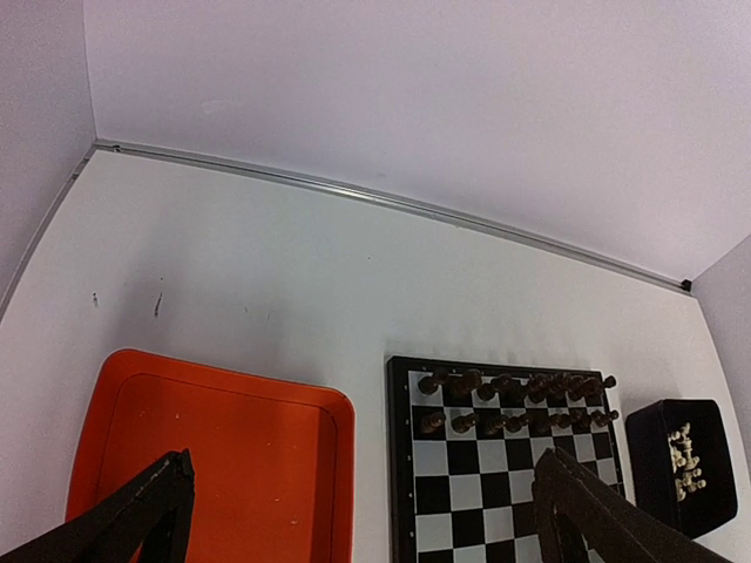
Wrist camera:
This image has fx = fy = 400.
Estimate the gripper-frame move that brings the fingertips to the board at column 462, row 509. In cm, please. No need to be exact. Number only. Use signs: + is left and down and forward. [-8, +22, +12]
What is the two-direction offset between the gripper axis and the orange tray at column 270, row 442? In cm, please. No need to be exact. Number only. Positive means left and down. [+7, +16]
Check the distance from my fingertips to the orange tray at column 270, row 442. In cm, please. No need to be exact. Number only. 23
